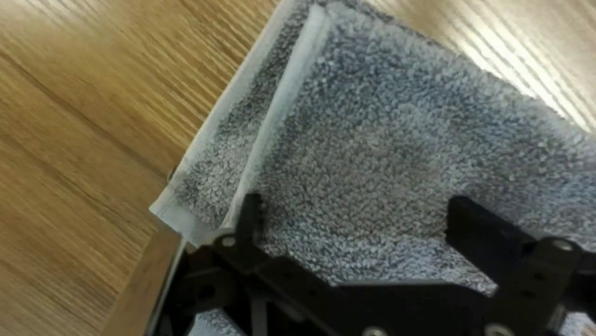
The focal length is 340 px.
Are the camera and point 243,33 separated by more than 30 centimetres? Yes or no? no
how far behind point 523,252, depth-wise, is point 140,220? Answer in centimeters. ~7.0 centimetres
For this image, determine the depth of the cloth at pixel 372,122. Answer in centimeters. ~15.4 centimetres
